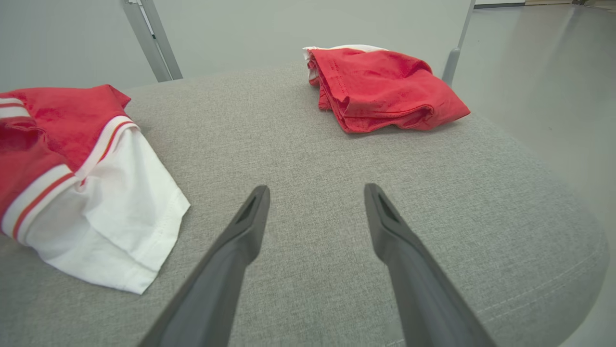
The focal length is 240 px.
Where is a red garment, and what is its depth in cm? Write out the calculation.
Location: (381, 88)
Opposite edges: (320, 90), (450, 89)
Size in pixels = √((450 - 320)² + (90 - 89)²) = 130 px
True size ≈ 14.6 cm
Distance = focal length × true size / size in pixels = 240 × 14.6 / 130 = 27.0 cm
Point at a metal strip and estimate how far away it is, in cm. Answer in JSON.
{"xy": [172, 63], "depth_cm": 69.0}
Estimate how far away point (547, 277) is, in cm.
16.1
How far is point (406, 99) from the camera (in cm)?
24.9
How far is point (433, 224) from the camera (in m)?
0.18
